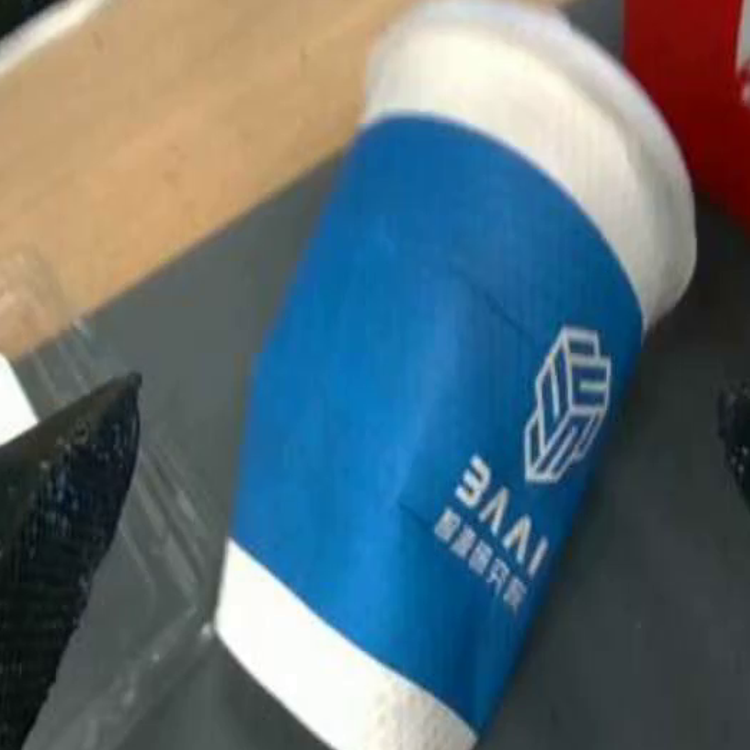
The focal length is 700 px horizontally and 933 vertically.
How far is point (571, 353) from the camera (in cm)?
14.9
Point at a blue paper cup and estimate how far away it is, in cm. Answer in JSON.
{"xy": [496, 254], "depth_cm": 14.2}
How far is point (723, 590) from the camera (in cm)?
16.0
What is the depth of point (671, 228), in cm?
15.5
